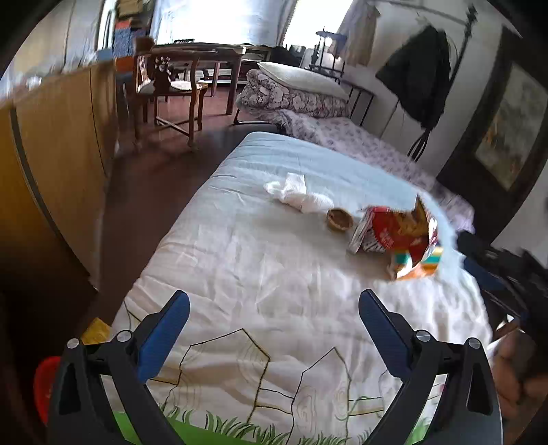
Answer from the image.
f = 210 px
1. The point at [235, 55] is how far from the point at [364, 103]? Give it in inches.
That's roughly 49.7 inches.
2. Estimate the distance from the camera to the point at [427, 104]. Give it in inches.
Looks like 34.1 inches.
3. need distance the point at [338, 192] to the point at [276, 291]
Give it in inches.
Looks like 7.8 inches.
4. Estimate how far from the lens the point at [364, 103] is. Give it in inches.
61.0 inches, roughly.
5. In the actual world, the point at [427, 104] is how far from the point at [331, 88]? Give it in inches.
About 29.4 inches, straight-line.
